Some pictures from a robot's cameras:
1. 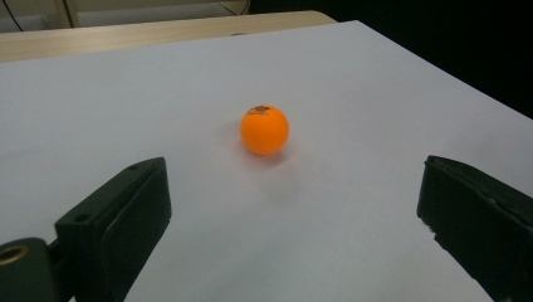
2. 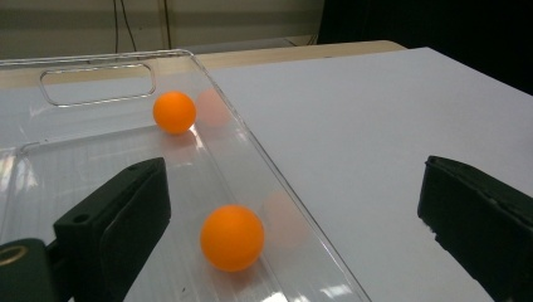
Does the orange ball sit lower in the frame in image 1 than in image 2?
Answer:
no
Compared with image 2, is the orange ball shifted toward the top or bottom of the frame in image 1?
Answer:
top
